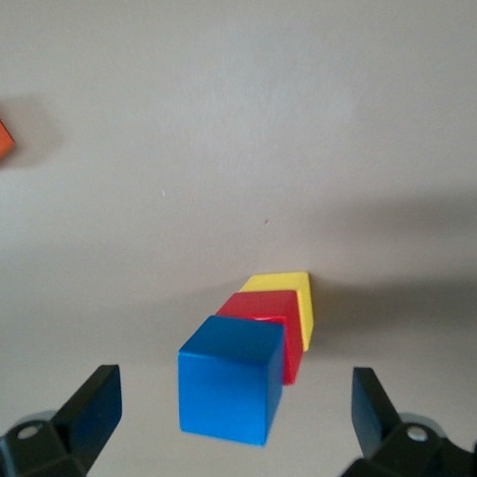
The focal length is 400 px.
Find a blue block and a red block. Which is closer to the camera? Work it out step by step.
Blue block: pixel (231, 360), depth ~ 18.7 cm
Red block: pixel (272, 306), depth ~ 25.7 cm
Comparison: 18.7 < 25.7
Closer: blue block
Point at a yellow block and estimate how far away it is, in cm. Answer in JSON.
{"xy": [290, 281], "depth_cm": 31.4}
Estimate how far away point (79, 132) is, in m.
0.352
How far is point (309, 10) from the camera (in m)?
0.291
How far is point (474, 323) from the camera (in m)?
0.313
